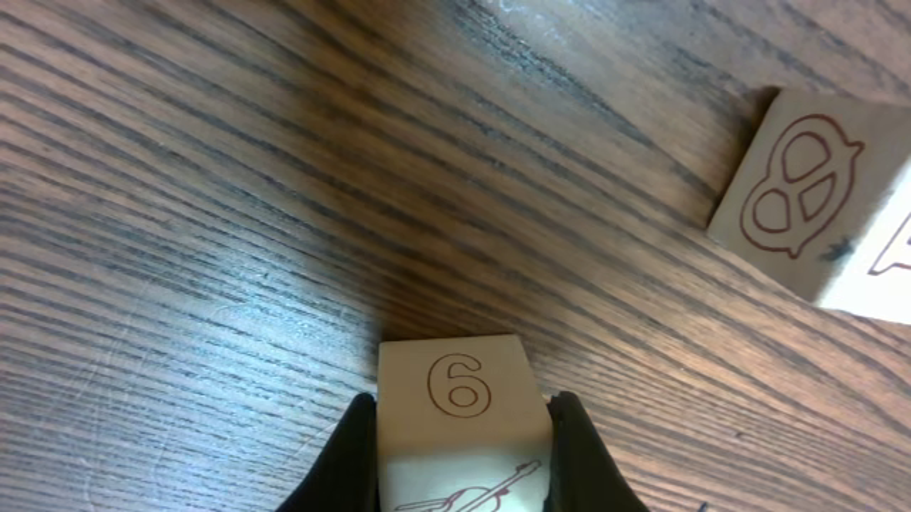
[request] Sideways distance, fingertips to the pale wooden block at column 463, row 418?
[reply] 2 mm to the right
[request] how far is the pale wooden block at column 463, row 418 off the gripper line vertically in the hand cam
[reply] 13 mm up
